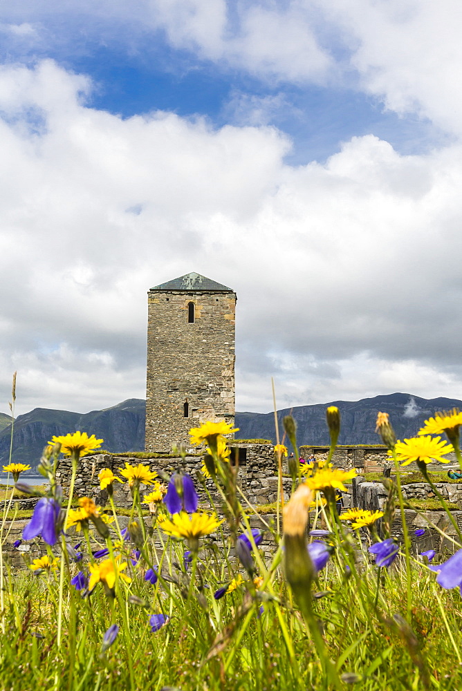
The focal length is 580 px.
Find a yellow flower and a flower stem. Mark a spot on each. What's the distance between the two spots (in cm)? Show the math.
Yellow flower: pixel (191, 524), depth ≈ 34.0 cm
Flower stem: pixel (63, 544), depth ≈ 35.3 cm
Difference in the image plane ≈ 8.0 cm
Depth difference = 35.3 - 34.0 = 1.3 cm
Total distance = sqrt(difference in the image plane^2 + depth difference^2) = sqrt(8.0^2 + 1.3^2) = 8.1 cm
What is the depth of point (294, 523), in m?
0.269
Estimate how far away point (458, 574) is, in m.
0.307
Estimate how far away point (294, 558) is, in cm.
27.1
